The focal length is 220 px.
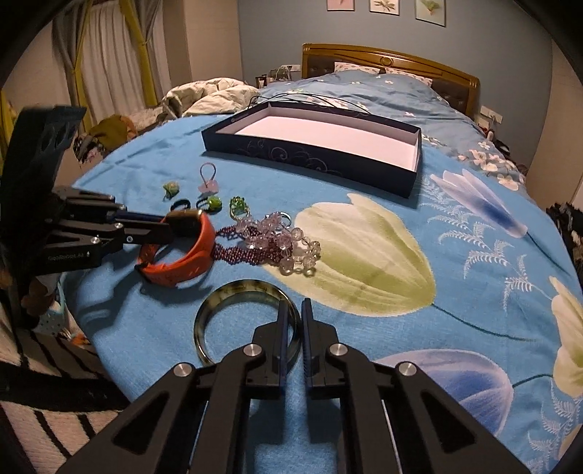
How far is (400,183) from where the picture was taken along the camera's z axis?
200 mm

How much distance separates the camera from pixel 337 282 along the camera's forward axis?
0.144 m

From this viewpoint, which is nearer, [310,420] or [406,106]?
[310,420]

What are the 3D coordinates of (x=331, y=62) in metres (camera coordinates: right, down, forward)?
(0.393, -1.916, 1.619)

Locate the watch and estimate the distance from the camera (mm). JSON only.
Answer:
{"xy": [190, 255], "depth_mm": 133}

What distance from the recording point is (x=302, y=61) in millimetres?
1777

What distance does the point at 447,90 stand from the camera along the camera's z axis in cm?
124.6

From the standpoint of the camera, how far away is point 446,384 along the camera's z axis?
0.090m

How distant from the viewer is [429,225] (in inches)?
7.07

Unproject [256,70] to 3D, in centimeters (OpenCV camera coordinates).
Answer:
(-46.9, -233.8, 215.1)

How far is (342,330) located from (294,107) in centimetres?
40.8

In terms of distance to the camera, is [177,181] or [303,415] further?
[177,181]

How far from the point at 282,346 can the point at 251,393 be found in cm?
2.3

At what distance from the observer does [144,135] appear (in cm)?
42.3

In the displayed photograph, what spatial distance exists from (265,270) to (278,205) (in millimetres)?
74

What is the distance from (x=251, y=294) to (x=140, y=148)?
43.5 cm

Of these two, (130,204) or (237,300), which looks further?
(130,204)

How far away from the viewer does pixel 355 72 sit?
56.81 inches

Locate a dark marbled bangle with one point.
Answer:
(233, 292)
